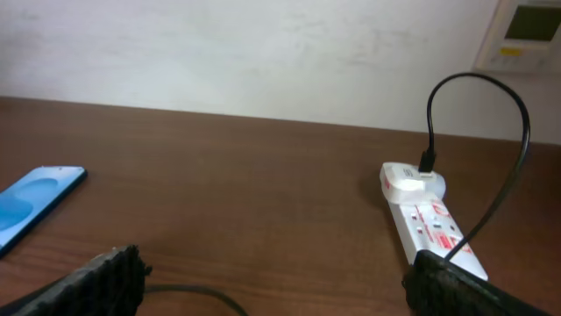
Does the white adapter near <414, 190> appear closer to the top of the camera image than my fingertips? yes
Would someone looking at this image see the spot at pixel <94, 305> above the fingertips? no
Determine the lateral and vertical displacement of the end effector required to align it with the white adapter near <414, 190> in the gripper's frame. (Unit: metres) 0.160 m right, 0.104 m down
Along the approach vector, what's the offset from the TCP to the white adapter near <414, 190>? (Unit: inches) 8.6 in
